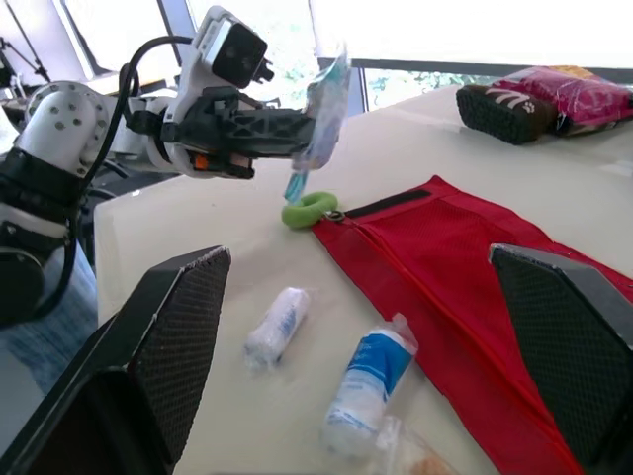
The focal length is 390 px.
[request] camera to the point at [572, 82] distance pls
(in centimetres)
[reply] That's 52.0 centimetres.
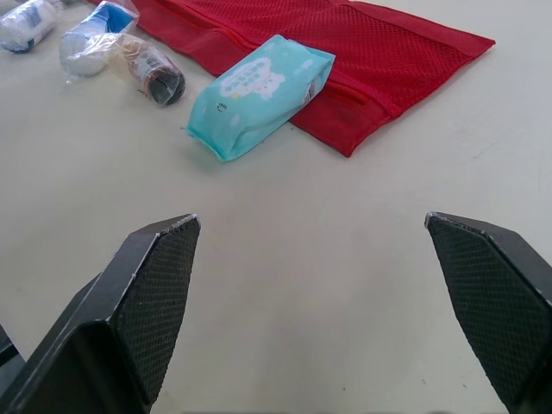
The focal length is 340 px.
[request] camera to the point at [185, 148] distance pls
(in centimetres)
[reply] That's 20.5 centimetres.
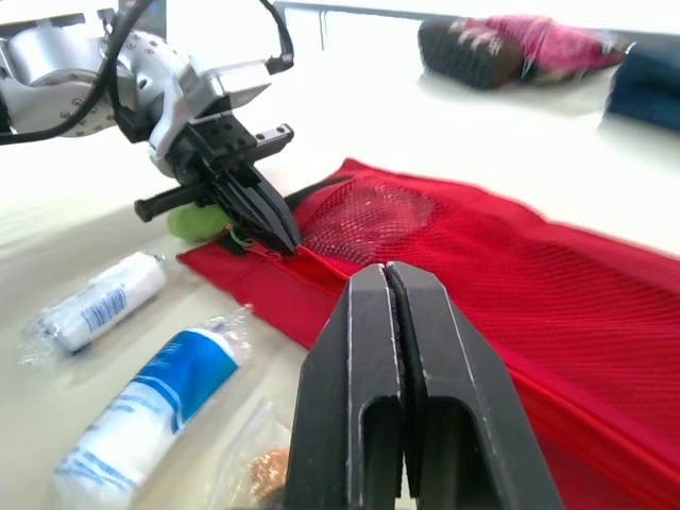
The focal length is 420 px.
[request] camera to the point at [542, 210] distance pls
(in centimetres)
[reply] That's 29.2 centimetres.
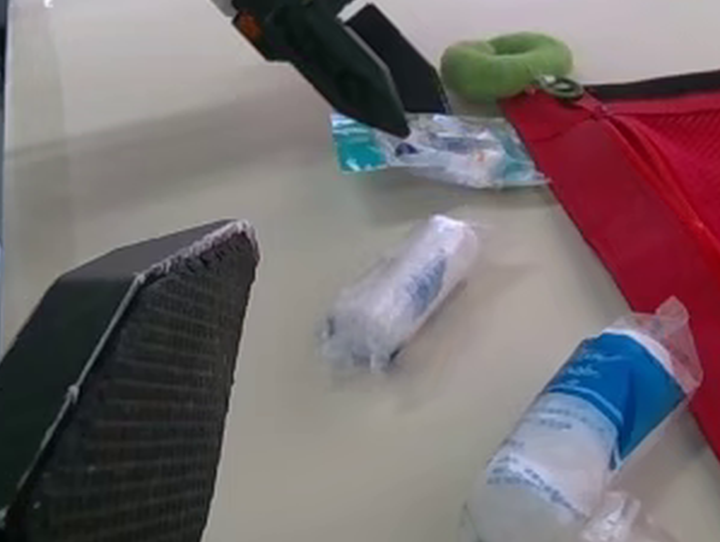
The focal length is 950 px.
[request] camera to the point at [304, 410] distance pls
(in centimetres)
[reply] That's 32.5 centimetres.
